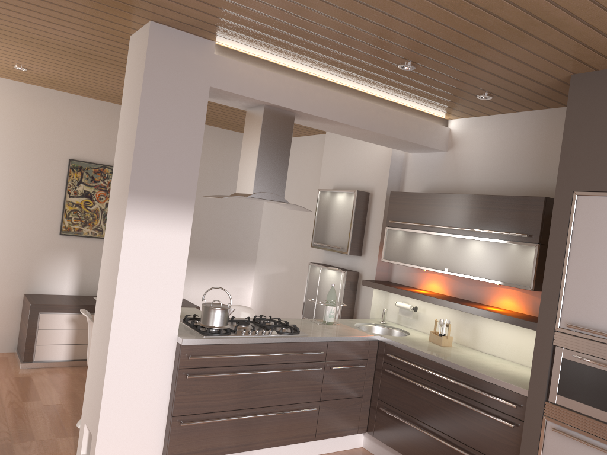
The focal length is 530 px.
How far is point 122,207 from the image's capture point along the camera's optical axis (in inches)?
119

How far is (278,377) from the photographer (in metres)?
3.53

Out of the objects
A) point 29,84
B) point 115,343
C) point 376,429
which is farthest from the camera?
point 29,84

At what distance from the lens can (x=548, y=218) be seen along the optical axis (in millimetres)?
3325

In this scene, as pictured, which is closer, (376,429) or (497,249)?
(497,249)

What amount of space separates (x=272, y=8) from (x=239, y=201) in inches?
165

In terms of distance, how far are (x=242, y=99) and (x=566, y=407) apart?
2.60 m

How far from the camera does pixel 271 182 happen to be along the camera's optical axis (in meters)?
3.56

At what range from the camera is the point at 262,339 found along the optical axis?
3439 millimetres

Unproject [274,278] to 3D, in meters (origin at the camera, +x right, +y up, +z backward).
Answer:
(-0.35, -0.63, -6.41)

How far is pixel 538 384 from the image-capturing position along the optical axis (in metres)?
2.90

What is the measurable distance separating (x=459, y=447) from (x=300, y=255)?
3061mm

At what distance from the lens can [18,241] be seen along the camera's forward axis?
17.3ft

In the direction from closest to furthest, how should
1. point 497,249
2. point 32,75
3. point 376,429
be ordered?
point 497,249
point 376,429
point 32,75

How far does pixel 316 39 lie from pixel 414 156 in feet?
6.70

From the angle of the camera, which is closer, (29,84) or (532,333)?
(532,333)

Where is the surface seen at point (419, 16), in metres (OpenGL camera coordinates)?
(0.53, 0.97, -2.42)

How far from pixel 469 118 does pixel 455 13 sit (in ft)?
6.56

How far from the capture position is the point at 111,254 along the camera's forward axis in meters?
3.12

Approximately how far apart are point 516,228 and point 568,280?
2.16 feet

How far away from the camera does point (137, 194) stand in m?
2.99

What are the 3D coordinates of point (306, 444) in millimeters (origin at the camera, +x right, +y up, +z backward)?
(19, -1570, -3810)
